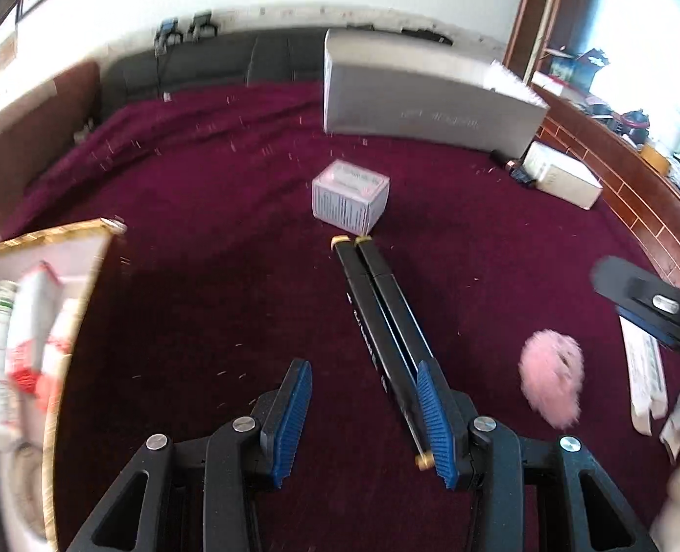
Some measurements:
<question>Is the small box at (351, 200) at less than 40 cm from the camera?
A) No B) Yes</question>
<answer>B</answer>
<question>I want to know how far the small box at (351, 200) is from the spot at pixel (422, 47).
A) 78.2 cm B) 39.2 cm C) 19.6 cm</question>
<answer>B</answer>
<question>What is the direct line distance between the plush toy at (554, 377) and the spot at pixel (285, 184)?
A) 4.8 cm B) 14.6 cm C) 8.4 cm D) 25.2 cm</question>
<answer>D</answer>
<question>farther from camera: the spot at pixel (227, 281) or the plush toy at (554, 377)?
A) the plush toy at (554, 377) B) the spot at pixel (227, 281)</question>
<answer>B</answer>
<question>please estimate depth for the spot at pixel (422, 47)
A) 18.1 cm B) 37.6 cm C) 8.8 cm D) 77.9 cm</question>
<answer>B</answer>
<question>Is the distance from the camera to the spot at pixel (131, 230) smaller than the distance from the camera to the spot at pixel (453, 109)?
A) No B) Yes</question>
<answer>B</answer>
